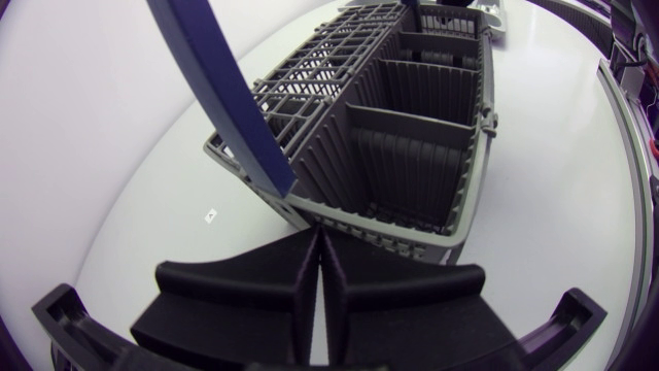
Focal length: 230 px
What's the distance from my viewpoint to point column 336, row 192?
roughly 152 millimetres
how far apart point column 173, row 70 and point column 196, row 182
roughly 368 millimetres
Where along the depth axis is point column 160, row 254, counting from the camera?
roughly 260 millimetres
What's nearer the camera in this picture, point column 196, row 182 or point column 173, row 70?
point column 196, row 182
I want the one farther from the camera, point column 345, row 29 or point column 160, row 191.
point column 160, row 191
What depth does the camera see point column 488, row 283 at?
roughly 126 millimetres
